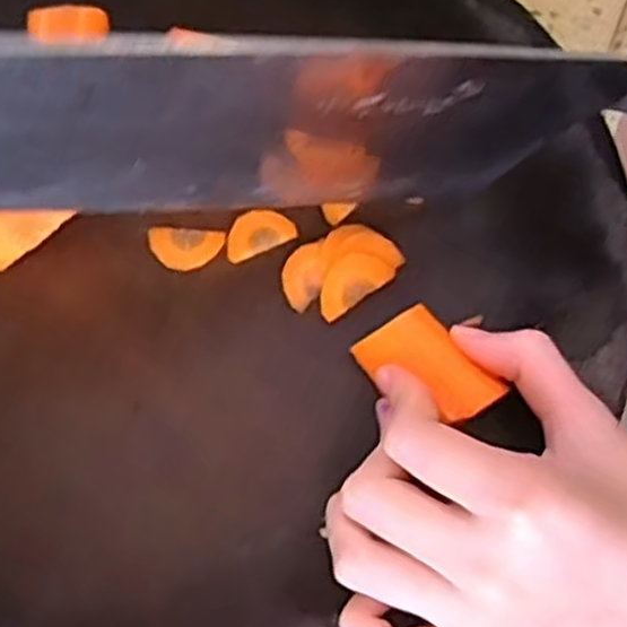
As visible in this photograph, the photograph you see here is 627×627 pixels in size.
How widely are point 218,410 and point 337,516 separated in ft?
0.194

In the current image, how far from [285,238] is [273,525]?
10.0cm

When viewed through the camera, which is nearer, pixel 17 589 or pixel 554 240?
pixel 17 589

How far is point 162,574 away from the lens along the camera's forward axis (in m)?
0.260

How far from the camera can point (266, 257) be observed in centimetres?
30.2

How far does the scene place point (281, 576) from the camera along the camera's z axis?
26.0 cm

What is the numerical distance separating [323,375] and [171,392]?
51 millimetres

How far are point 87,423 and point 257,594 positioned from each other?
8.0cm

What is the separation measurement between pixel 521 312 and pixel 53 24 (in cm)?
20.7

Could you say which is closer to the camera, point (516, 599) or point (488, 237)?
point (516, 599)

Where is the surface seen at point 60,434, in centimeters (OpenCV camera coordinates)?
(-8.4, 4.0, 28.0)

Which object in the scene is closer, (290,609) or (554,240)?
(290,609)

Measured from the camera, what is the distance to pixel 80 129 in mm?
191

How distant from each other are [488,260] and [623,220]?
5.1cm

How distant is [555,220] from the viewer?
29.8 centimetres

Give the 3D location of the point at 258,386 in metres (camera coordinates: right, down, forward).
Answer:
(-0.019, 0.025, 0.284)

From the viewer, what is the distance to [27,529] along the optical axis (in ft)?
0.878

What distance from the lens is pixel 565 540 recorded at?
8.73 inches

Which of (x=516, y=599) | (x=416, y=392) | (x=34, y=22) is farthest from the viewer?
(x=34, y=22)

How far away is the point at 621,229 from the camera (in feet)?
0.984

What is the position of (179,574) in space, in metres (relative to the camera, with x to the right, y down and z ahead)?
(-0.041, 0.081, 0.260)

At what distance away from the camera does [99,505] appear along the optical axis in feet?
0.885

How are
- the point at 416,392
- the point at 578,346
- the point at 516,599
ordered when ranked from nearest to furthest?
the point at 516,599 → the point at 416,392 → the point at 578,346
